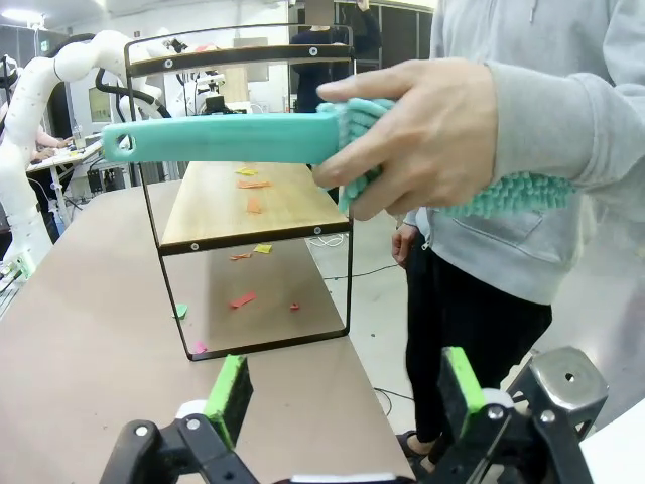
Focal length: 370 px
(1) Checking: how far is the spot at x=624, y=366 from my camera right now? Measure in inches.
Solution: About 52.7 inches
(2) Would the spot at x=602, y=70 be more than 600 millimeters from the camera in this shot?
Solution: No
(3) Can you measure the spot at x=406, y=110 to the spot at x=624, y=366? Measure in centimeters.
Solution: About 203.3 centimeters
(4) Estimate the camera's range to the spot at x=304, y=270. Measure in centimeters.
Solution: About 61.2 centimeters
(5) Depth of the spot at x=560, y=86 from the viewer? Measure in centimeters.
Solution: About 17.3 centimeters
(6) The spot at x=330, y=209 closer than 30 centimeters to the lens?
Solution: No
